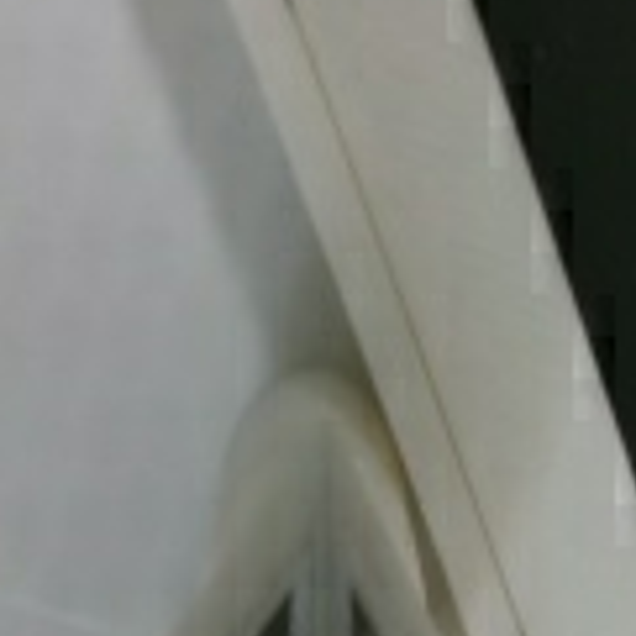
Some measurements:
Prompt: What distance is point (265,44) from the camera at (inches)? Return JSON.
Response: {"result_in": 4.4}

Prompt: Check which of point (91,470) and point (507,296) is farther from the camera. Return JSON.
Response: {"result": "point (91,470)"}

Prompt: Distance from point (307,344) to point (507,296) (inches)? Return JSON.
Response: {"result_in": 1.6}

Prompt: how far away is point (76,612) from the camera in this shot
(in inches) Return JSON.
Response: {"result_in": 5.8}

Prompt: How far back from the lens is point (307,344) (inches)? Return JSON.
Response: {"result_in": 5.6}

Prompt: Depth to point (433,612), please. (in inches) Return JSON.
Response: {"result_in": 4.9}

